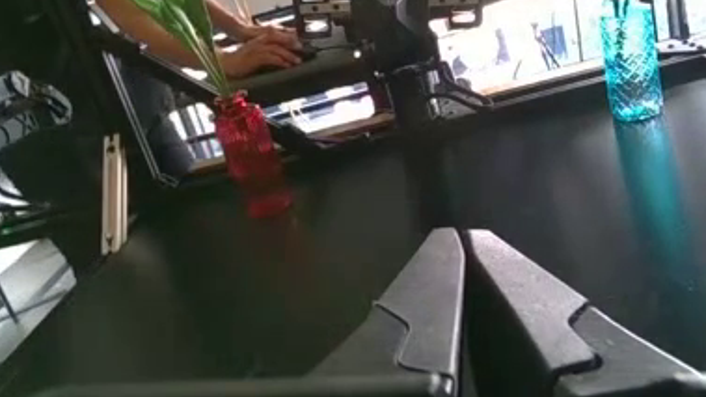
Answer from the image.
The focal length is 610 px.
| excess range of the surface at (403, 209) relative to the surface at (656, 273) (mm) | 207 |
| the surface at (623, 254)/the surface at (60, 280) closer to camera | surface at (623, 254) |
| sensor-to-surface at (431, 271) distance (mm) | 85 |
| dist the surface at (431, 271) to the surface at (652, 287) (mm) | 337 |
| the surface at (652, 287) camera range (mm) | 368 |
